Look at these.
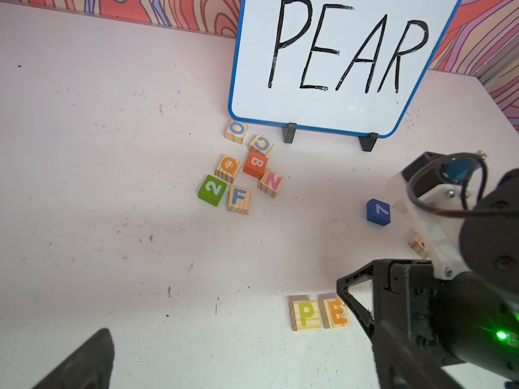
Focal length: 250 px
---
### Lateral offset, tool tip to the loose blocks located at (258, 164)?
My estimate is 4 centimeters to the right.

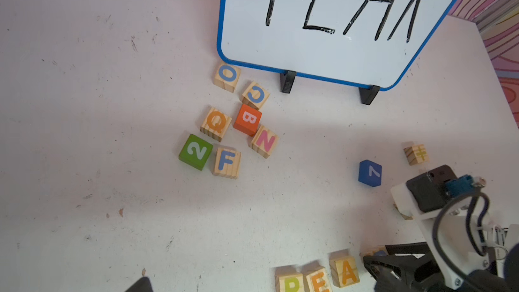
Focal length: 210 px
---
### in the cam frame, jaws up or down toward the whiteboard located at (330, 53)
Camera frame says up.

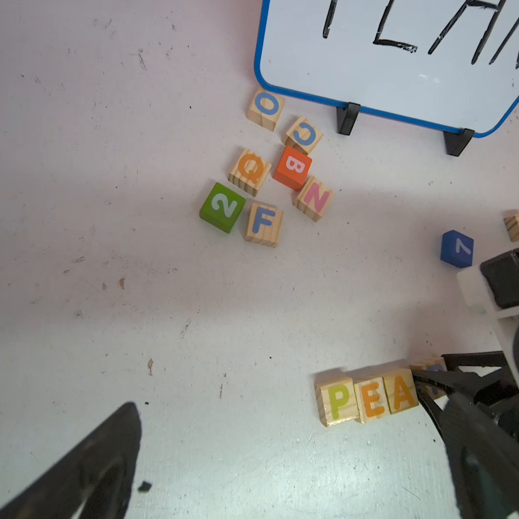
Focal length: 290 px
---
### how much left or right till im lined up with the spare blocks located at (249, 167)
Maybe 3 centimeters to the left.

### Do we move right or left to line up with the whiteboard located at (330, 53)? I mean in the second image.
Looks like right.

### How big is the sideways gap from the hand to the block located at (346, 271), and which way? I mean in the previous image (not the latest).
Roughly 11 centimeters to the right.

